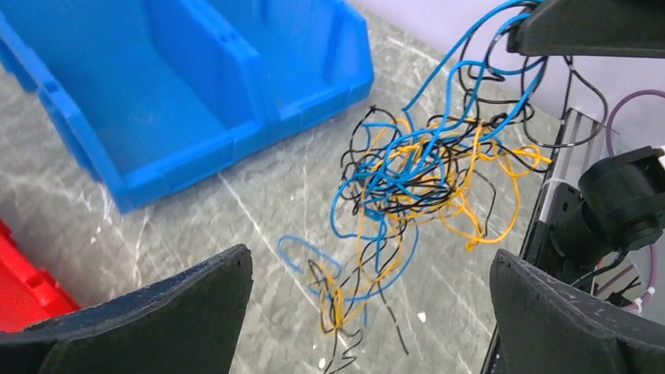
[request] How far apart sideways are the gripper tips and the blue bin at (180, 72), and in what direction?
[reply] Should be 9.3 in to the left.
[request] Is the gap between the fingertips and the red plastic bin at (37, 292) smaller than 5.2 in? Answer yes or no.
[reply] no
[request] How far must you still advance to be level with the blue bin at (180, 72)?
[reply] 13.0 in along the approach axis.
